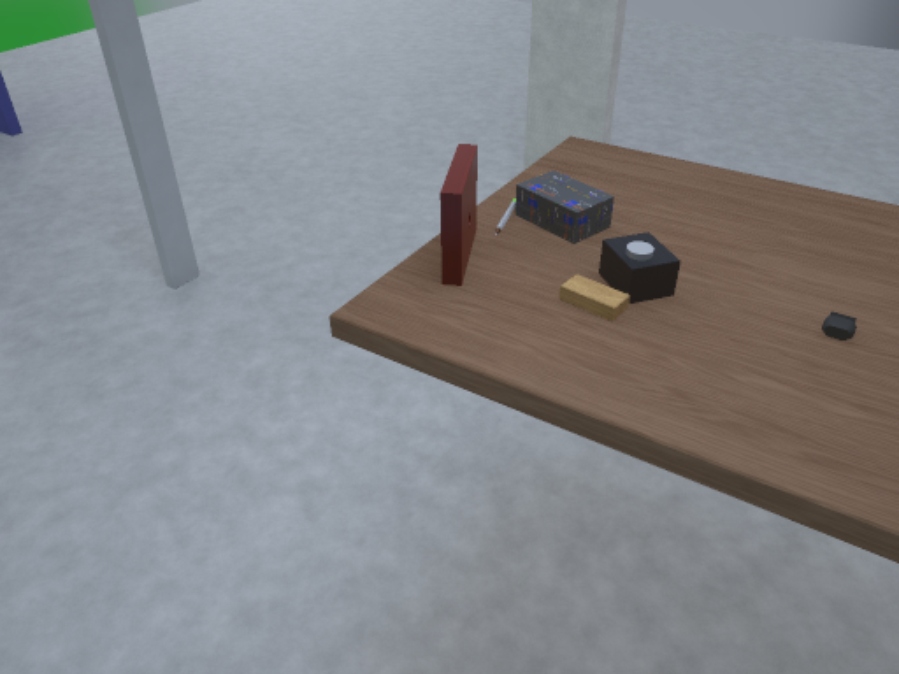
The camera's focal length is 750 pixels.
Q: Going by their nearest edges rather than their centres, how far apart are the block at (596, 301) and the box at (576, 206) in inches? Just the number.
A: 3.7
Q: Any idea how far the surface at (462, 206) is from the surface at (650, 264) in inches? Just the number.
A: 7.9
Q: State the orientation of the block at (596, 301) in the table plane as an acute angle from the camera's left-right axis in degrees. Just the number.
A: 41
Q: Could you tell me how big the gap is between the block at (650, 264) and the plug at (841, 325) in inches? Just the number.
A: 5.7
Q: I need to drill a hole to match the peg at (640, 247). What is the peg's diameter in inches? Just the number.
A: 1.1
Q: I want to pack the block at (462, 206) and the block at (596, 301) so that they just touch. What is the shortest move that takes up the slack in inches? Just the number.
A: 4.1
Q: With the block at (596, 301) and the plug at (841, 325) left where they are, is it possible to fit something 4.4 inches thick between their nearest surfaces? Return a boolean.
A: true
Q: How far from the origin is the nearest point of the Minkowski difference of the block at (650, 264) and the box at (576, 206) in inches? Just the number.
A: 2.6
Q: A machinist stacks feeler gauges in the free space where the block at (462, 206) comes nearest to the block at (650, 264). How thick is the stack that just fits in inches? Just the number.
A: 5.7
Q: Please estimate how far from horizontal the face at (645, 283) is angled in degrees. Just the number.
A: 90
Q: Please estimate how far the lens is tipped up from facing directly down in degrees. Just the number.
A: 54
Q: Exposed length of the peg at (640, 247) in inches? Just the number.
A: 0.3
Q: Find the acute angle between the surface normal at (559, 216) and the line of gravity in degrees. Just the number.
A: 89
